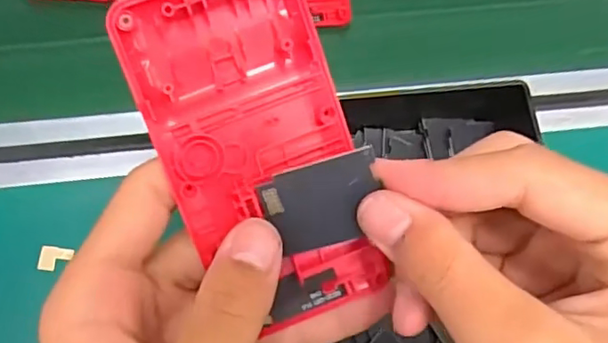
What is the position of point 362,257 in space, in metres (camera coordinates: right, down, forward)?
(0.021, 0.030, 0.209)

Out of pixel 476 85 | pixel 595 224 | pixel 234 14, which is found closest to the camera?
pixel 595 224

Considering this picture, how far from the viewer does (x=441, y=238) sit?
17.7 centimetres

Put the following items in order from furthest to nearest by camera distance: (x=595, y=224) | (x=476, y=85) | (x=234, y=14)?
(x=476, y=85)
(x=234, y=14)
(x=595, y=224)

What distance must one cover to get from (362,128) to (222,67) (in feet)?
0.51

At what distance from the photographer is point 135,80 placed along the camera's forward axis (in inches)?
7.06

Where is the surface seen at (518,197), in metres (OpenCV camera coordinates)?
(0.062, 0.007, 0.174)

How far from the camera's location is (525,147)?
17.5cm

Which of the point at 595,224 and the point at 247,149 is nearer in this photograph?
the point at 595,224

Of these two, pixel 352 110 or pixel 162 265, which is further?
pixel 352 110

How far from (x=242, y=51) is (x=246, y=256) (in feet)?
0.22

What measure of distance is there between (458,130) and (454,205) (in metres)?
0.16

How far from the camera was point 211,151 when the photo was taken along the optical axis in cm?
18.8

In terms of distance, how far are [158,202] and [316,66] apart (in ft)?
0.23

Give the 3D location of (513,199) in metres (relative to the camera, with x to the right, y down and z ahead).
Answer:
(0.060, 0.008, 0.174)

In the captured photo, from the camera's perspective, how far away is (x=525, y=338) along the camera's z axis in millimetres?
165

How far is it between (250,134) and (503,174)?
0.256ft

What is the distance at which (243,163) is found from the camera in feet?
0.63

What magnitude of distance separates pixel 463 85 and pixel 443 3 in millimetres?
110

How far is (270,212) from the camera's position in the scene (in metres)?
0.20

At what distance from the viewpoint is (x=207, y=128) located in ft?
0.61

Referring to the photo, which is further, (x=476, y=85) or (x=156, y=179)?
(x=476, y=85)

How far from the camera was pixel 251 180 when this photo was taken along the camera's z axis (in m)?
0.19
